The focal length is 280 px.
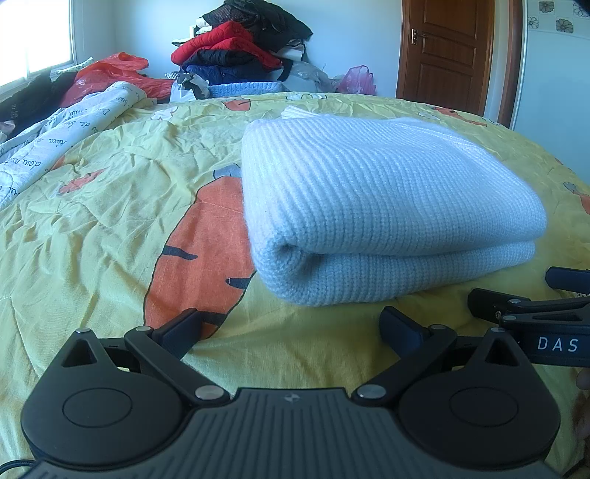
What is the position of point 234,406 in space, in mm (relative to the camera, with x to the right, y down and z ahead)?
(-13, 37, 55)

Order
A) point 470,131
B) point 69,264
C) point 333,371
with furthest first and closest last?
1. point 470,131
2. point 69,264
3. point 333,371

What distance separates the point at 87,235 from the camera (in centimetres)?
19.6

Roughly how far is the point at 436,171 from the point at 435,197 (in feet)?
0.084

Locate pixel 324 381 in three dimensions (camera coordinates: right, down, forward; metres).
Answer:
(0.016, 0.063, 0.116)

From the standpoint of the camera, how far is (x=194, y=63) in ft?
4.765

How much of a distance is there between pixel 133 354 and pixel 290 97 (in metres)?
0.646

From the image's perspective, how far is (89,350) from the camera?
71mm

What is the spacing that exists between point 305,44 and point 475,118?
2065mm

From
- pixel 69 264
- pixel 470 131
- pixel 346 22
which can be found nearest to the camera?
pixel 69 264

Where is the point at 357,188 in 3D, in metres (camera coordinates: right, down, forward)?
(0.033, -0.028, 0.127)

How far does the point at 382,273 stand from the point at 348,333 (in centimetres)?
3.6

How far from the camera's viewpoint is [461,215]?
13.0 cm

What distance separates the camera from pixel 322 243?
12.1 cm

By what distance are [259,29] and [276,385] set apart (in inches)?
86.26

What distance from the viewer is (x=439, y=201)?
13.2 cm

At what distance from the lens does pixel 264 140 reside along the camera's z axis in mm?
187

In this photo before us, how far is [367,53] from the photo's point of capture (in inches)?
77.58

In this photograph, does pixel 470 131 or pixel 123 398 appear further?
pixel 470 131

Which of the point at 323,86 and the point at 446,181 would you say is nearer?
the point at 446,181

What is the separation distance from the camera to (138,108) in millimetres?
544

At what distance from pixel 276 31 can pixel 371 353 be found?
2278 millimetres
